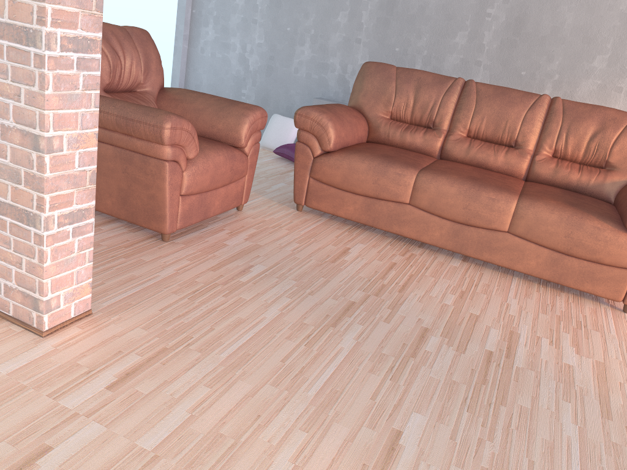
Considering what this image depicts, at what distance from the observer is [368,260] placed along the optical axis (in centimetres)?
288

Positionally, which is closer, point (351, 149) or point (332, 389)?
point (332, 389)

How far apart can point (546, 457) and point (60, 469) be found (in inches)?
53.1

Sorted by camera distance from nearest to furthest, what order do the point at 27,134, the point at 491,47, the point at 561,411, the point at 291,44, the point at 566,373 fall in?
the point at 27,134 → the point at 561,411 → the point at 566,373 → the point at 491,47 → the point at 291,44

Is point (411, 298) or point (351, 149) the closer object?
point (411, 298)

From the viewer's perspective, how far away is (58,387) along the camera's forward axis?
155 centimetres

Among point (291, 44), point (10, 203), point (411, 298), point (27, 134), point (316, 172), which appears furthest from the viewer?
point (291, 44)

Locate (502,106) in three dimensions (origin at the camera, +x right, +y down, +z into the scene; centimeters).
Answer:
(121, -83, 348)

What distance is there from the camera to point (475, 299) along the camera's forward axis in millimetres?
2646

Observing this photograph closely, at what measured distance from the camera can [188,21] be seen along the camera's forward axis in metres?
5.35

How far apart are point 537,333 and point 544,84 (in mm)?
2570

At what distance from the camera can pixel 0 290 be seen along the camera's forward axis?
5.85ft

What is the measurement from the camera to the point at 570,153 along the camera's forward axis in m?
3.37

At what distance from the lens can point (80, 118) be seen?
5.34 feet

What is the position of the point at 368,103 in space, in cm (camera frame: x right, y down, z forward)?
(39, -92, 378)

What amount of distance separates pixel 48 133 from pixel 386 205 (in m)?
2.03

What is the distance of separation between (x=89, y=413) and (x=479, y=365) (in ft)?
4.52

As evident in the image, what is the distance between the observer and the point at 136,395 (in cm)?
157

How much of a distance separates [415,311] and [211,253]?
3.25 feet

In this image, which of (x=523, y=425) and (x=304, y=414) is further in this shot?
(x=523, y=425)

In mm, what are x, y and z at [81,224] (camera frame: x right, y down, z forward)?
(-751, -33, 1760)

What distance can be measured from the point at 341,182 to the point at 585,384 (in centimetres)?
170

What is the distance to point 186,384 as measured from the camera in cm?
166
